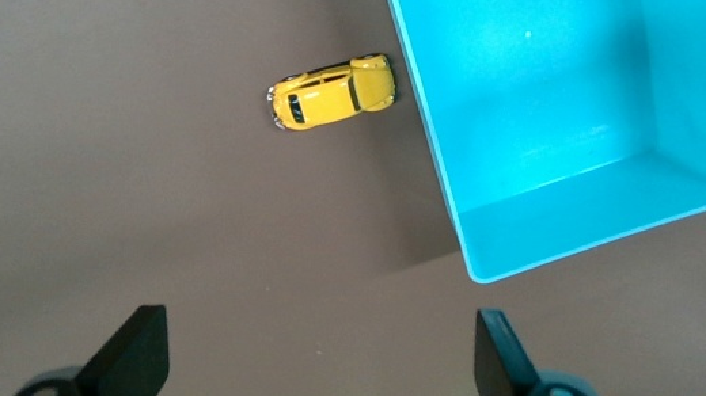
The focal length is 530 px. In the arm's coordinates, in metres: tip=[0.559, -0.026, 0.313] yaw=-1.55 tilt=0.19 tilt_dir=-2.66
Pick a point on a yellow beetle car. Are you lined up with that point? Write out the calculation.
Yellow beetle car: pixel (329, 94)
Where the gripper would land: (314, 102)
Offset right in the picture ≈ 0.013 m
Offset up in the picture ≈ 0.007 m
Picture right, in the arm's axes = (cos(yaw), sin(yaw)) = (cos(-1.55), sin(-1.55)) = (0.021, -1.000)
Picture up, in the arm's axes = (-sin(yaw), cos(yaw)) = (1.000, 0.021)
Move = offset right × picture right + offset up × picture up = 0.013 × (0.021, -1.000) + 0.007 × (1.000, 0.021) = (0.007, -0.013) m
Target = tip + move = (0.559, -0.026) + (0.007, -0.013) = (0.566, -0.039) m
Distance to move = √(0.007² + (-0.013)²) = 0.015 m
Lined up (within 0.02 m)? 0.015 < 0.02, so yes
